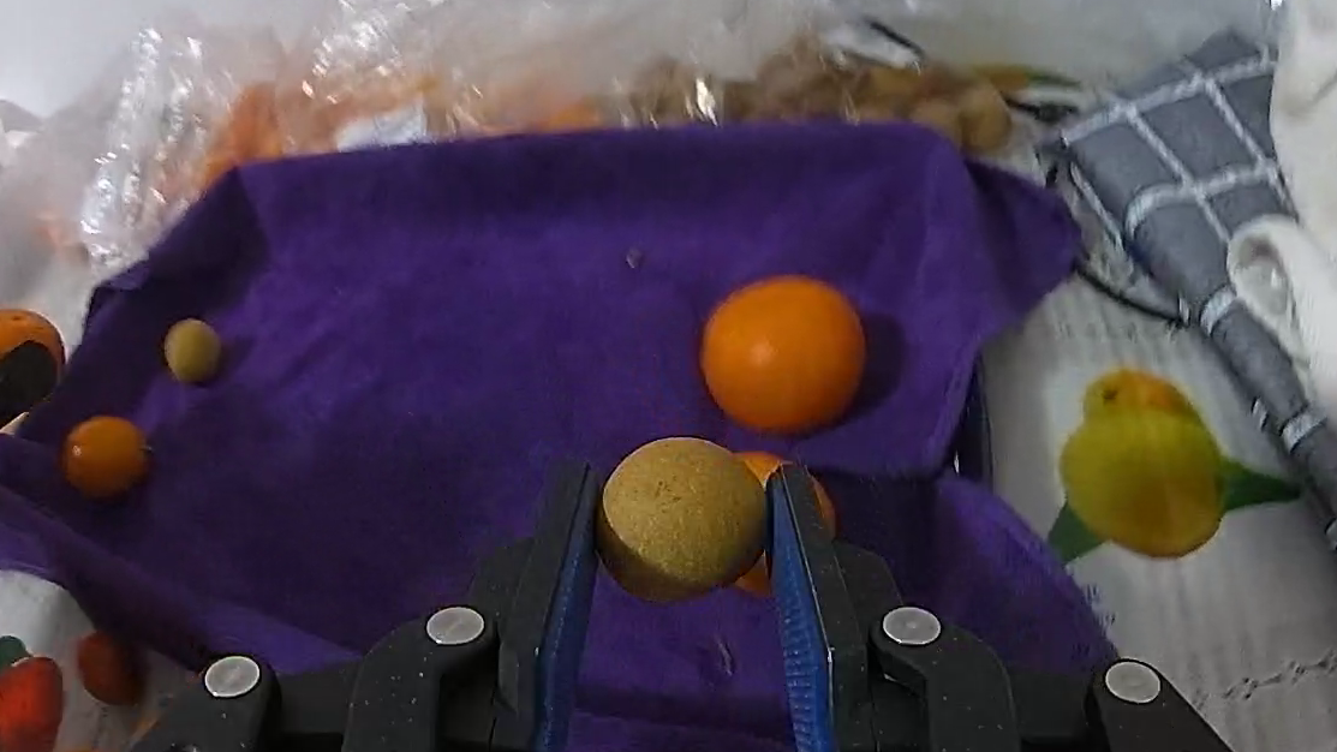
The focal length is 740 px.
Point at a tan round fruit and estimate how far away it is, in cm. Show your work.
Pixel: (680, 535)
Edge pixels: (597, 520), (767, 520)
Size in the image = 767 - 597 = 170 px
Actual size ≈ 2.5 cm
Distance = focal length · actual size / size in the image = 740 · 2.5 / 170 = 10.9 cm
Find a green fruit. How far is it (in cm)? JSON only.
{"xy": [192, 346], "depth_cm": 24.4}
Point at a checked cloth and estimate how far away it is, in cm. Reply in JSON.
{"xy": [1185, 177], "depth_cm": 19.7}
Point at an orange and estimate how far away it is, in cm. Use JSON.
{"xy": [781, 353], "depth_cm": 17.8}
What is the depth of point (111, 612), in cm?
15.8
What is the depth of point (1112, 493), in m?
0.17
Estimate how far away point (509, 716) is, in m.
0.07
